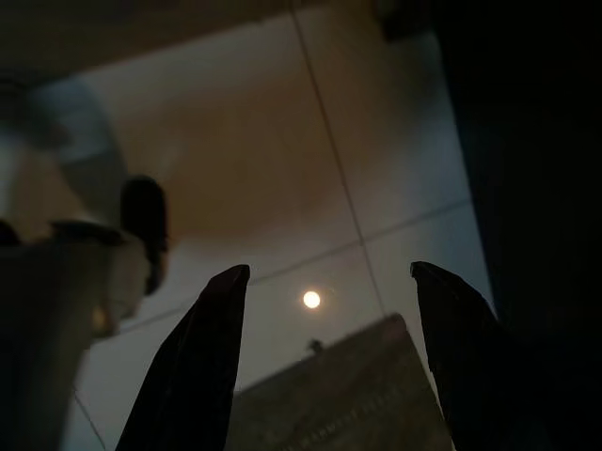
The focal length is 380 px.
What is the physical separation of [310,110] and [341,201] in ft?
0.551

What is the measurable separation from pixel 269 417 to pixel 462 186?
1.922 feet

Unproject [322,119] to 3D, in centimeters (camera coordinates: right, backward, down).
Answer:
(3.6, -65.4, -17.1)

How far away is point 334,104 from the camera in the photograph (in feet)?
2.155

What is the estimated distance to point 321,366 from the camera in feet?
2.401

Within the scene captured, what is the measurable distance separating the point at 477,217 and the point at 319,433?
1.757 ft

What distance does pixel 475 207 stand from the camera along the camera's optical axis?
0.736 meters

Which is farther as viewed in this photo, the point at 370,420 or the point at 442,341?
the point at 370,420

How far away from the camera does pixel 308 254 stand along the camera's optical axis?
685 mm

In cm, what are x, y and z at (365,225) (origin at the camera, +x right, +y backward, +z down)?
(11.8, -69.7, 1.2)

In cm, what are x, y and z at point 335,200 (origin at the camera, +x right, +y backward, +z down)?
(6.1, -67.8, -3.2)

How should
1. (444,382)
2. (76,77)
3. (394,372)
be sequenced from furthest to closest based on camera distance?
(394,372) > (76,77) > (444,382)

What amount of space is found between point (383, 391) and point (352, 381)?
0.233 feet

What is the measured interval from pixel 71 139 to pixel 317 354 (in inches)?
22.11

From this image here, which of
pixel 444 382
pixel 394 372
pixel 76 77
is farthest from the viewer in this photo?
pixel 394 372

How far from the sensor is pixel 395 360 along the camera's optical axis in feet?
2.484

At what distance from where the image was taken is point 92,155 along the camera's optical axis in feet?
1.923

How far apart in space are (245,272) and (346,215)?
589mm

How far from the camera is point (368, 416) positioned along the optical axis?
30.34 inches

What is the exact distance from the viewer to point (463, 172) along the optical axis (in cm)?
73.2

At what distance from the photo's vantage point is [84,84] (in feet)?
1.871

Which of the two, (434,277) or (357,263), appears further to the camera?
(357,263)

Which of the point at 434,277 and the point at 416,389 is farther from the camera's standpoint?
the point at 416,389
